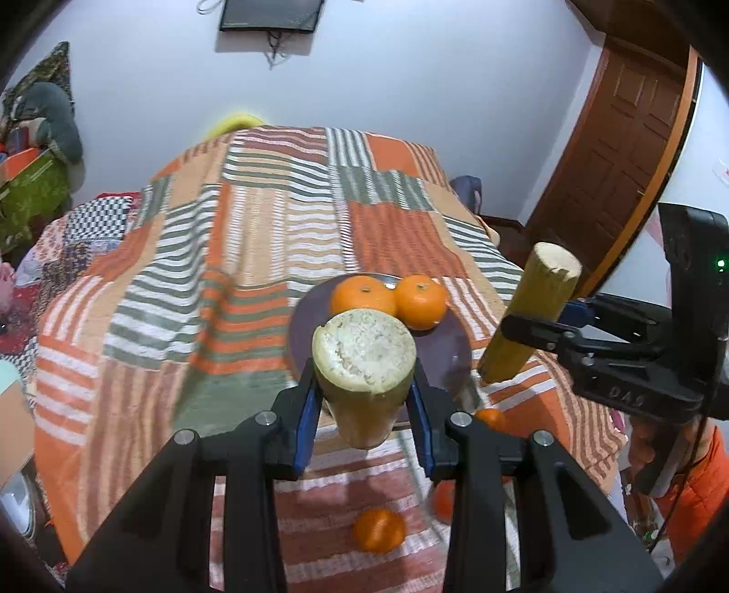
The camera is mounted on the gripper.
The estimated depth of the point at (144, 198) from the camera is 15.9 inches.
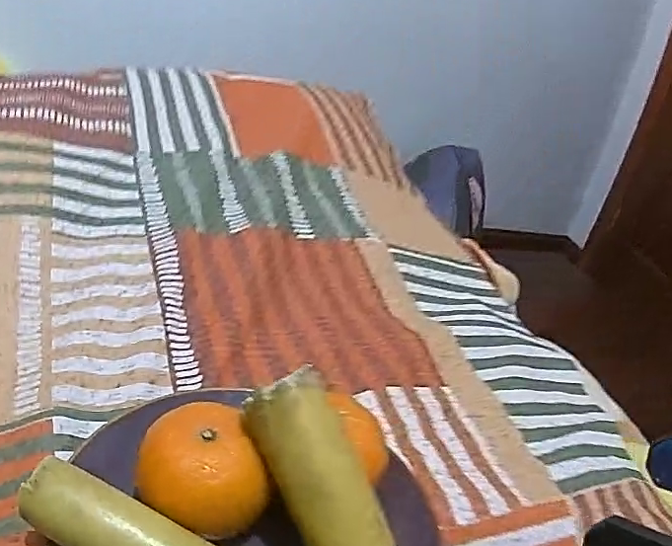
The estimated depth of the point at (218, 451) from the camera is 10.1 inches.
